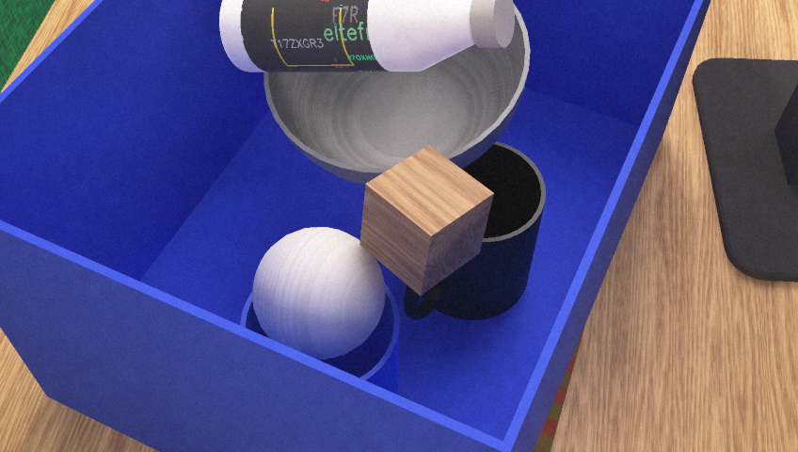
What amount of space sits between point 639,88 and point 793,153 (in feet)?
0.406

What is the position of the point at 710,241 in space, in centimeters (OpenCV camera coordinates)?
(23.0, 1.1, 68.7)

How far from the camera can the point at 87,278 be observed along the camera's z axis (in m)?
0.416

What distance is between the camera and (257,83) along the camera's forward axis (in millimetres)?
719

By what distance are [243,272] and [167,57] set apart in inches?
6.39

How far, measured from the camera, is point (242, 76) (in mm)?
692

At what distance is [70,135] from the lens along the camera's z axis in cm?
52.5

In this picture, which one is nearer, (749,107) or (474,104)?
(474,104)

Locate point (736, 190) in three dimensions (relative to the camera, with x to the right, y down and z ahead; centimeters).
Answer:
(25.4, -2.7, 70.2)

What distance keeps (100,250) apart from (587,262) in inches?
13.08

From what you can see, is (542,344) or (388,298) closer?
(388,298)

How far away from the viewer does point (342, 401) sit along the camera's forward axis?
0.392 m

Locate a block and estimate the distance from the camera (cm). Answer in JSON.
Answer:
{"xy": [424, 218], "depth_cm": 45.4}

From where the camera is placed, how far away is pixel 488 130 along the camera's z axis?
20.87 inches

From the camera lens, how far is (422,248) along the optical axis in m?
0.457

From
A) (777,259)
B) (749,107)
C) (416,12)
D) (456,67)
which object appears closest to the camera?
(416,12)

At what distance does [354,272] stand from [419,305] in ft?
0.446

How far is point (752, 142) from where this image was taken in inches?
28.76
